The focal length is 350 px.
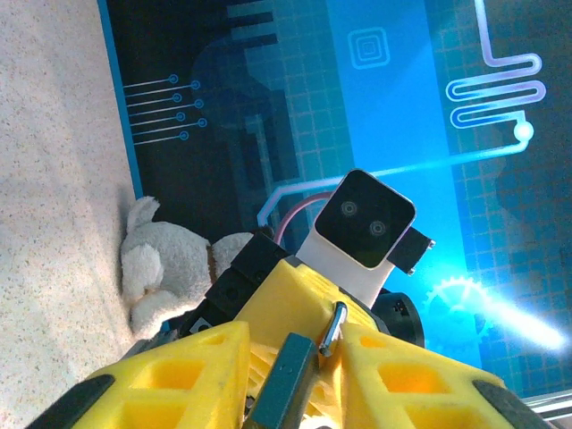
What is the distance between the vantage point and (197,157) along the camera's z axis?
2.206 feet

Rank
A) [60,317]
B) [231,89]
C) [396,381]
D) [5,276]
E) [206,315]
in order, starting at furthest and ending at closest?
[231,89] > [60,317] > [5,276] > [206,315] > [396,381]

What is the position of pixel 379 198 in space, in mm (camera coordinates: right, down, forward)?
(50, -8, 185)

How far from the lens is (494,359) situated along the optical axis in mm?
710

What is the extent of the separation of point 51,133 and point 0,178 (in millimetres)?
106

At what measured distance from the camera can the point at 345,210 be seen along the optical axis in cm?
18.8

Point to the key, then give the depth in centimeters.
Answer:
(284, 382), 7.6 centimeters

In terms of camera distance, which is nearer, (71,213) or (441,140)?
(71,213)

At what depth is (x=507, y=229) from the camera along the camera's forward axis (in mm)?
696

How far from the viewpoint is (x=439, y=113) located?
2.243 ft

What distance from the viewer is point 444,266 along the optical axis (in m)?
0.697

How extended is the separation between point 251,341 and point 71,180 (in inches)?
15.70

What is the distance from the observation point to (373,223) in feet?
0.607

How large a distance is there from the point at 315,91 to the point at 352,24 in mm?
150

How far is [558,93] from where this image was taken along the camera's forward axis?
687 mm

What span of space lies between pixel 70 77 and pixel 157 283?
29.9 cm

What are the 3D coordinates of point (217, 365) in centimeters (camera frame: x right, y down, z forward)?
(-1.3, 3.0, 6.8)

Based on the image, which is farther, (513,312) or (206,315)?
(513,312)
